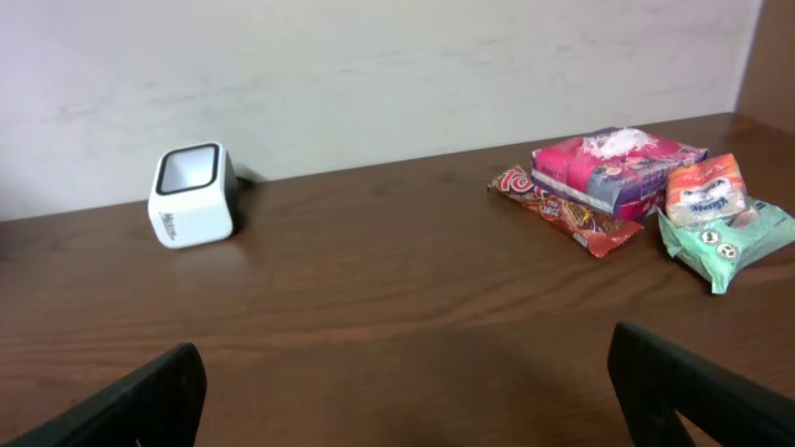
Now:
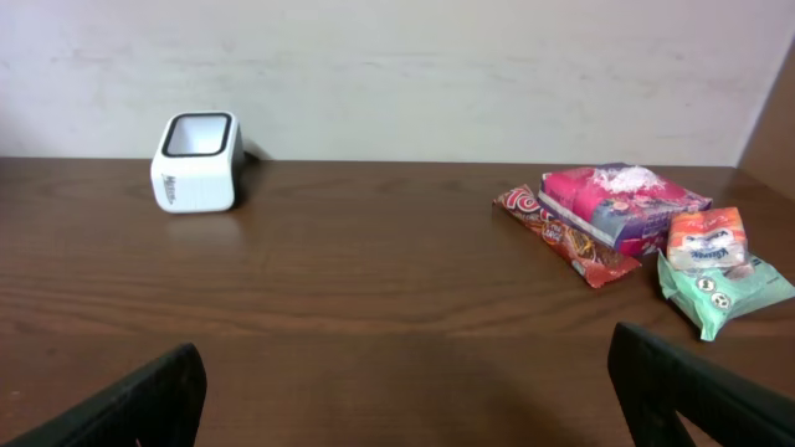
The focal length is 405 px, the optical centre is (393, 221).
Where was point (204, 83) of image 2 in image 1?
[188, 118]
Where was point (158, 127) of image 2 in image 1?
[150, 167]
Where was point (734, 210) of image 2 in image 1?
[730, 157]
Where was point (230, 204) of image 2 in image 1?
[230, 231]
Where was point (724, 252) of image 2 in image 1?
[724, 201]
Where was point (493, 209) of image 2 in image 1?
[489, 194]
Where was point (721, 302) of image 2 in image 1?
[727, 252]
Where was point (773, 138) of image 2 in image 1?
[765, 76]
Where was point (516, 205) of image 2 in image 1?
[510, 187]
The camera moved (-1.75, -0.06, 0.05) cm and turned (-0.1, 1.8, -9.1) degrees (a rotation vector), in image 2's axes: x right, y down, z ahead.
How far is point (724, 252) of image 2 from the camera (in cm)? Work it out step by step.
In image 1: (724, 201)
Lens distortion: small
With the camera's turn undone = (724, 201) rotated by (0.1, -1.8, 9.1) degrees = (702, 251)
Shift in x = 702 - 724 = -22 px
Pixels from centre = 702 - 393 = 309 px
Depth = (focal length * move right - pixels from centre * move ahead) / shift = (405 * (-1.75) - 309 * 0.05) / (-22) = (-708.75 - 15.45) / (-22) = -724.2 / (-22) = 32.9 cm
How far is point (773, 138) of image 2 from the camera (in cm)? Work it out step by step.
In image 1: (765, 76)
Lens distortion: small
With the camera's turn undone = (765, 76) rotated by (0.1, -1.8, 9.1) degrees = (760, 137)
Shift in x = 760 - 773 = -13 px
Pixels from centre = 760 - 393 = 367 px
Depth = (focal length * move right - pixels from centre * move ahead) / shift = (405 * (-1.75) - 367 * 0.05) / (-13) = (-708.75 - 18.35) / (-13) = -727.1 / (-13) = 55.9 cm
